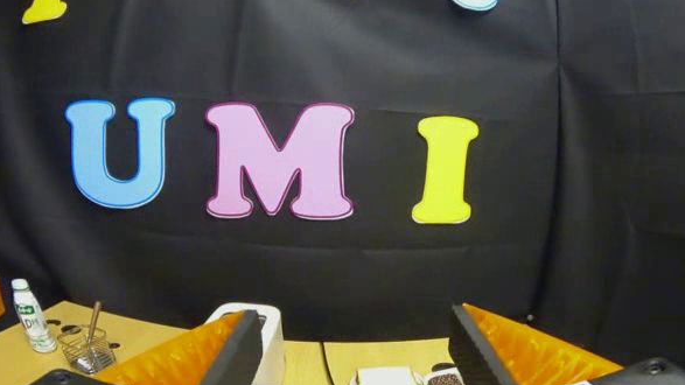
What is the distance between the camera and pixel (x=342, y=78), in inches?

37.1

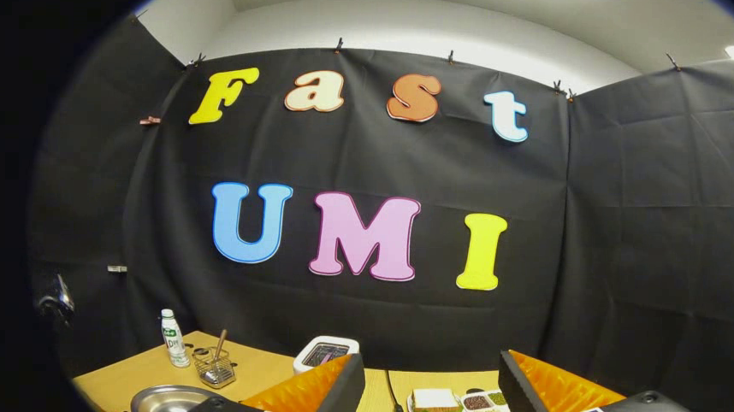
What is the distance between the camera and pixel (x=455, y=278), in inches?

36.8

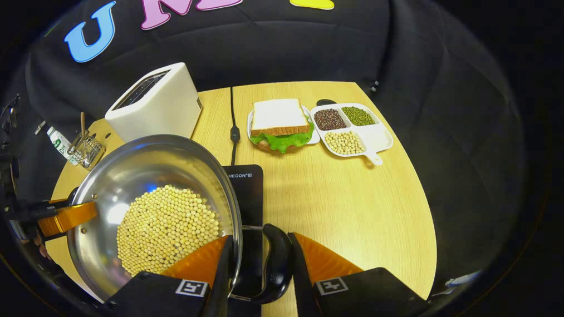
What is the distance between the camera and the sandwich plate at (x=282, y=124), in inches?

12.0

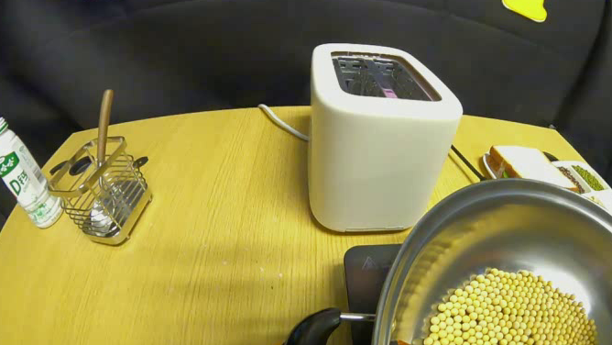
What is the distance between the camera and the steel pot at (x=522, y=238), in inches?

7.5

